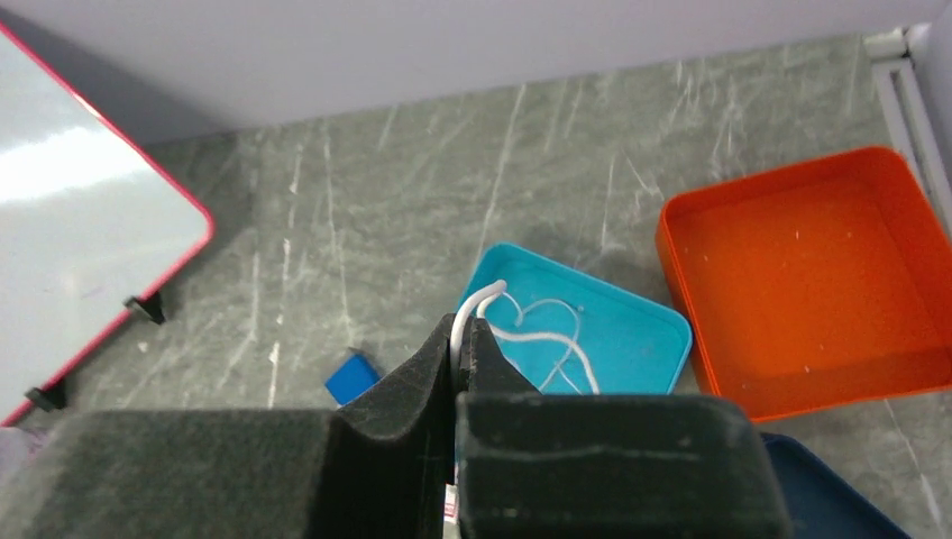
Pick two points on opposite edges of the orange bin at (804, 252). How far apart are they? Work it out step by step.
Actual size ≈ 19.4 cm
Edge pixels: (785, 168), (841, 404)
Size in pixels = √((841 - 785)² + (404 - 168)²) = 243 px
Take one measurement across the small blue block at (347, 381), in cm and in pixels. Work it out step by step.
Actual size ≈ 4.7 cm
Edge pixels: (331, 394), (370, 364)
Size in pixels = √((370 - 331)² + (394 - 364)²) = 49 px
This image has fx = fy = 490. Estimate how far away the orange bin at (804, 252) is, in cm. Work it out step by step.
Distance = focal length · actual size / size in pixels = 490 · 19.4 / 243 = 39.1 cm
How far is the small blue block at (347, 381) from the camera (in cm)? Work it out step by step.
Distance = focal length · actual size / size in pixels = 490 · 4.7 / 49 = 47.0 cm
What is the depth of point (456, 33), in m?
0.469
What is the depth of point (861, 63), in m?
0.451
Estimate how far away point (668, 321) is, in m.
0.420
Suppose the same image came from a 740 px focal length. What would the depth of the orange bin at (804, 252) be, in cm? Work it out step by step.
Distance = focal length · actual size / size in pixels = 740 · 19.4 / 243 = 59.1 cm
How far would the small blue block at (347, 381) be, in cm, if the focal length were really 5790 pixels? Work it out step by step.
Distance = focal length · actual size / size in pixels = 5790 · 4.7 / 49 = 555.4 cm
